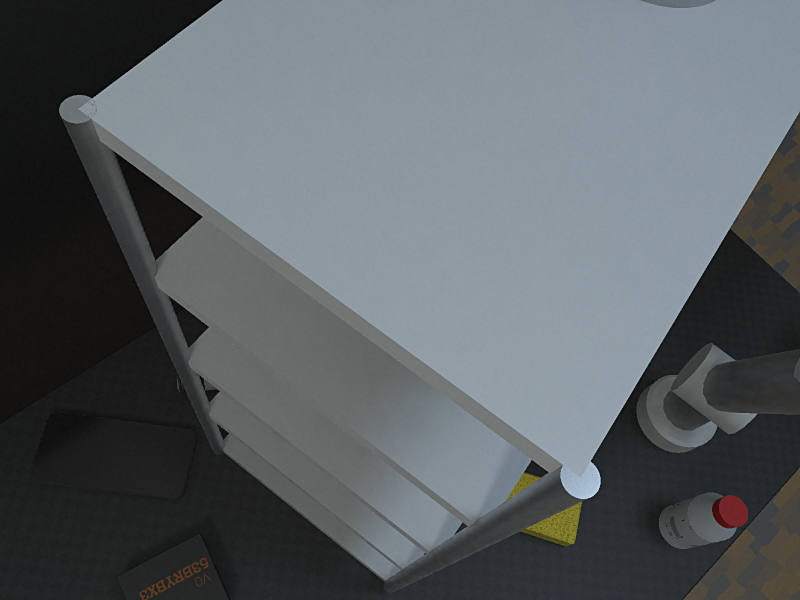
The depth of the bottle at (702,520) is 28.1 inches.
The distance from the camera to the surface at (269,207) comes out to 10.5 inches.
As the crow flies, the surface at (523,402) to the bottle at (702,520) is 22.4 inches.
The surface at (485,366) lies at a distance from the surface at (362,457) of about 10.6 inches.
The z-distance from the camera to the surface at (523,402) is 9.7 inches.
The surface at (485,366) is at a depth of 9.8 inches.
From the viewpoint of this photo, the surface at (407,144) is 11.3 inches away.
